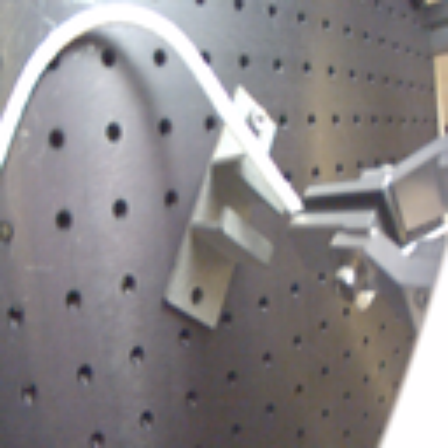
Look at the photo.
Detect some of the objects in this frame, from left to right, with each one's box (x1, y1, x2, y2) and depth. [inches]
1. gray metal bracket: [164, 88, 280, 329]; 6.1 in
2. silver metal bolt: [248, 108, 266, 133]; 7.2 in

